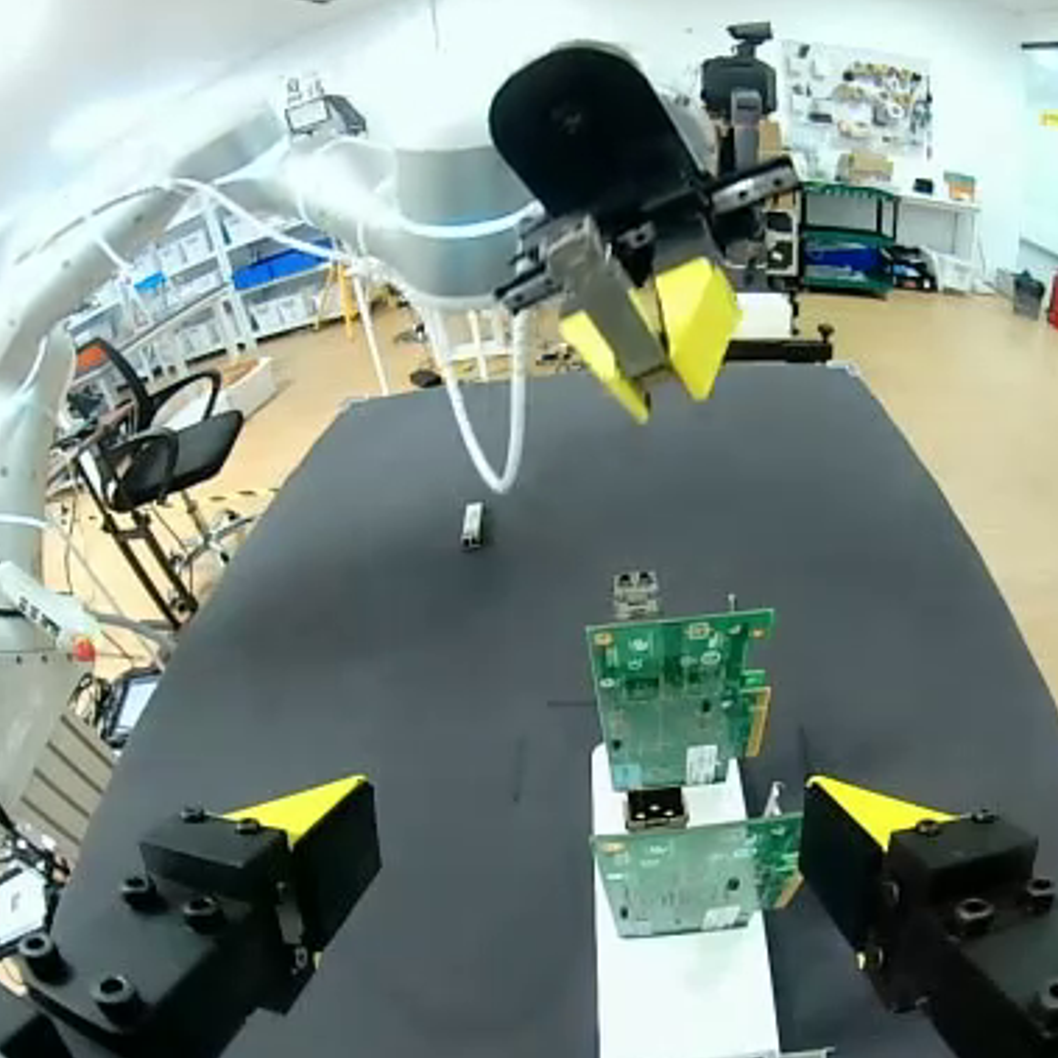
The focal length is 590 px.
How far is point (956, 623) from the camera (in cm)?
36.1
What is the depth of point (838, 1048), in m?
0.187
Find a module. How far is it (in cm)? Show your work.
Pixel: (682, 699)
Edges: (599, 709), (768, 694)
Size in the image = sqrt((768 - 599)^2 + (709 - 694)^2) = 170 px
Actual size ≈ 6.7 cm
Depth = focal length * actual size / size in the image = 590 * 6.7 / 170 = 23.3 cm
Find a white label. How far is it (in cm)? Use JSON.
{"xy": [699, 760], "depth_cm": 25.6}
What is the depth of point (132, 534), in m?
1.235
